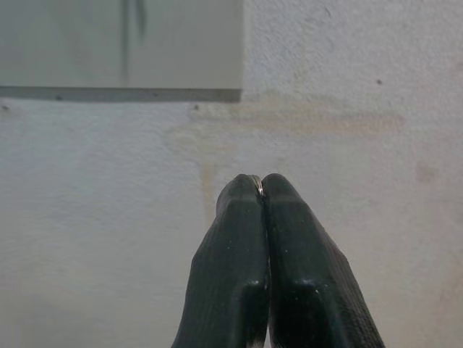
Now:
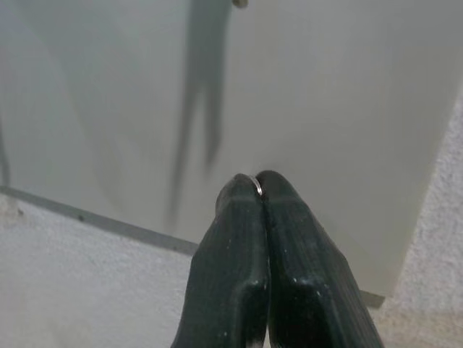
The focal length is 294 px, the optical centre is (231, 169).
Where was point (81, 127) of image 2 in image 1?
[55, 24]
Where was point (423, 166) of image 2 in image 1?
[241, 15]
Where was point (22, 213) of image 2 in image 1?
[6, 108]
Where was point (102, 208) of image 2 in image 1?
[76, 83]
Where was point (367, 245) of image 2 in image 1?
[228, 62]
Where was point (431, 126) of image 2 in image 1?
out of view
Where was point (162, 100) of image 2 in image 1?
out of view
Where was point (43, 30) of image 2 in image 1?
out of view
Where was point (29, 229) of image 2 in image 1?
[12, 121]
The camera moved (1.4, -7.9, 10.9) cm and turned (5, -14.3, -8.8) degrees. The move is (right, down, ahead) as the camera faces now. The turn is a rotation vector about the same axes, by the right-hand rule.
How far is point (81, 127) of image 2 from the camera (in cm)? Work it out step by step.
In image 1: (55, 24)
Lens distortion: small
Without the rotation = (55, 24) rotated by (-5, 14.3, 8.8) degrees = (166, 50)
Shift in x = 166 - 81 = 85 px
Pixels from centre = 166 - 231 = -65 px
Depth = (focal length * move right - pixels from centre * move ahead) / shift = (294 * 1.4 - (-65) * 10.9) / 85 = (411.6 - (-708.5)) / 85 = 1120.1 / 85 = 13.2 cm
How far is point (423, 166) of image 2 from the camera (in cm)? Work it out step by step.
In image 1: (241, 15)
Lens distortion: small
Without the rotation = (241, 15) rotated by (-5, 14.3, 8.8) degrees = (337, 49)
Shift in y = 49 - 166 = -117 px
Pixels from centre = 49 - 169 = -120 px
Depth = (focal length * move down - pixels from centre * move ahead) / shift = (294 * (-7.9) - (-120) * 10.9) / (-117) = (-2322.6 - (-1308)) / (-117) = -1014.6 / (-117) = 8.7 cm
